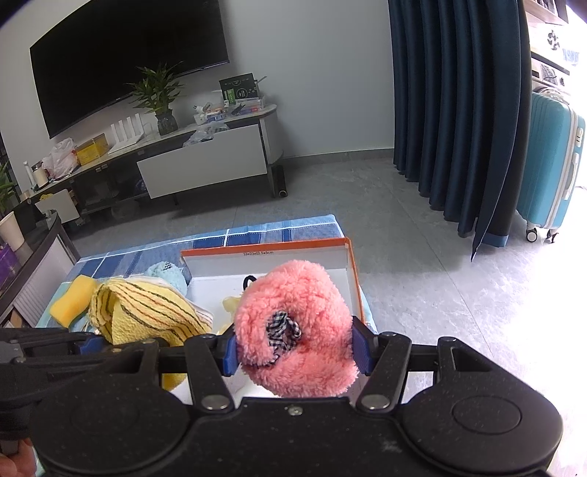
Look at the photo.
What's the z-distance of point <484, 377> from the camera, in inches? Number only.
2.2

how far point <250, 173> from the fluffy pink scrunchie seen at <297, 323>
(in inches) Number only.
45.9

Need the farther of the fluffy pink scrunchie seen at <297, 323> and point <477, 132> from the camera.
point <477, 132>

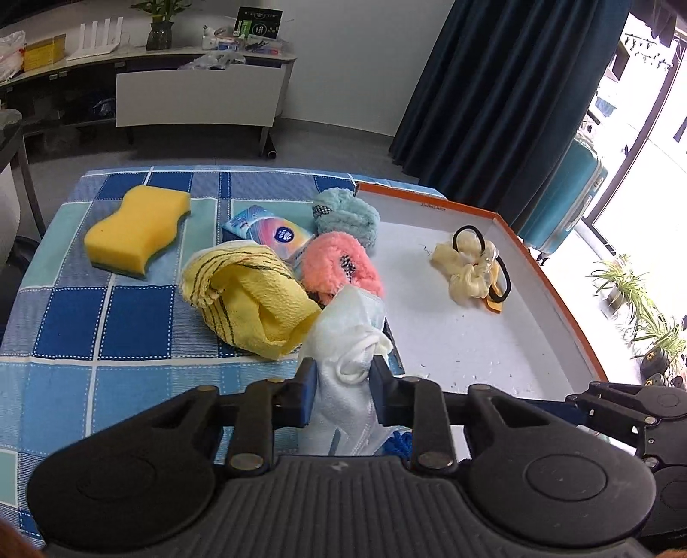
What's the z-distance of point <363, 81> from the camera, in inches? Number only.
47.4

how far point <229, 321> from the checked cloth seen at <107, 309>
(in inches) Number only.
3.9

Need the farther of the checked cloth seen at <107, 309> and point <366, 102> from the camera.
point <366, 102>

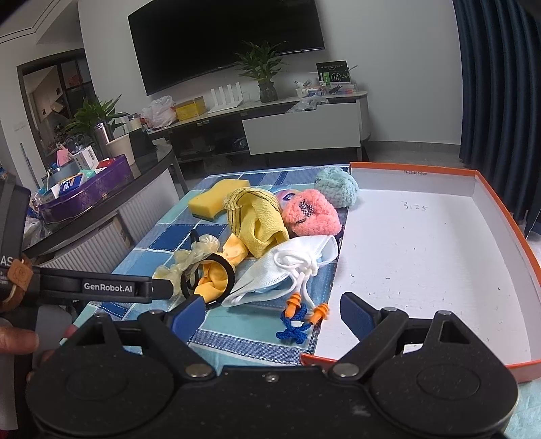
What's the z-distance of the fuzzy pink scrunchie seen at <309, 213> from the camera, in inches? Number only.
11.3

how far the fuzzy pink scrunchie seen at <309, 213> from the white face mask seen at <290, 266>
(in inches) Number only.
3.5

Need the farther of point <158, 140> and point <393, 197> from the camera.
point <158, 140>

